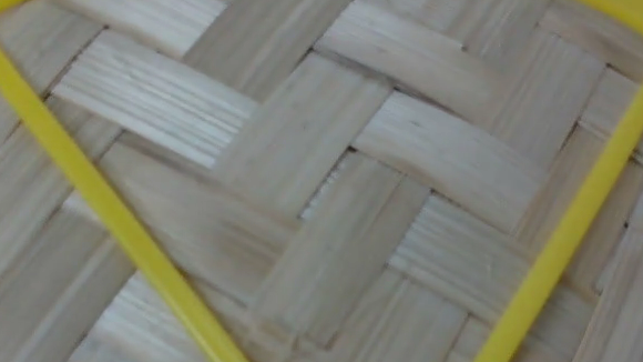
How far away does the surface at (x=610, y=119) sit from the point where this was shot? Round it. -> I'd estimate 14 centimeters.
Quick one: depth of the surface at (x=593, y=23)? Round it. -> 14 centimeters.
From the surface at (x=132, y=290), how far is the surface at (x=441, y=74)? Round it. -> ~5 centimeters
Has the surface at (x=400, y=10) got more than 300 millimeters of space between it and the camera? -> nope
